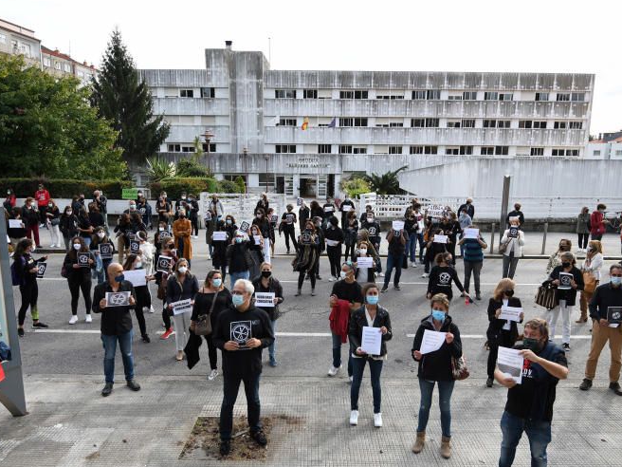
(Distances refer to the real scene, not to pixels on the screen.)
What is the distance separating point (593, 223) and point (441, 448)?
14.7 m

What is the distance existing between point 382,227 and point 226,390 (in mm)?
19075

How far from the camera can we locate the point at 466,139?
2277 inches

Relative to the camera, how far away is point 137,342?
974cm

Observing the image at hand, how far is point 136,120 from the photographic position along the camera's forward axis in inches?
1985

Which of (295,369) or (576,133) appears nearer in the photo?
(295,369)

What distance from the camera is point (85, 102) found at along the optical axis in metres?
31.8

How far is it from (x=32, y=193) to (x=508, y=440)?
26.8m

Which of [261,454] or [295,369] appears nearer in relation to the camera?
[261,454]

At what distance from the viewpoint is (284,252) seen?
19.4m

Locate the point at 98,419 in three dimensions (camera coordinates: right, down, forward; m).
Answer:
(-2.76, 2.40, 6.68)

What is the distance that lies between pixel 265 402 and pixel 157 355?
2.79 meters

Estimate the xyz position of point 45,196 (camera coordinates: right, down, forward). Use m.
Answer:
(-10.54, -1.43, 20.87)

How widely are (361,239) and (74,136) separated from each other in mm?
23666

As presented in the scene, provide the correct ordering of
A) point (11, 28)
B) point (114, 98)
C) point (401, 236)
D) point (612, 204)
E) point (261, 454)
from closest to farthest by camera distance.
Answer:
point (261, 454)
point (401, 236)
point (612, 204)
point (114, 98)
point (11, 28)

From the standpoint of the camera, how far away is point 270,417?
6.70m

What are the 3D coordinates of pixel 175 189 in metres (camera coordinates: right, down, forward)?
(-7.21, -2.33, 28.06)

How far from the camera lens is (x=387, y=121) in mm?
57689

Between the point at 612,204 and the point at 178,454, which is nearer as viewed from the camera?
the point at 178,454

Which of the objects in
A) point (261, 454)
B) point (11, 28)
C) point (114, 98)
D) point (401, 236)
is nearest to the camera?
point (261, 454)

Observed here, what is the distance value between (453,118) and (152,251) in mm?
50947

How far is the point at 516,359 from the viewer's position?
4.93 m

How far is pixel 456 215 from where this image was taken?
65.2 feet
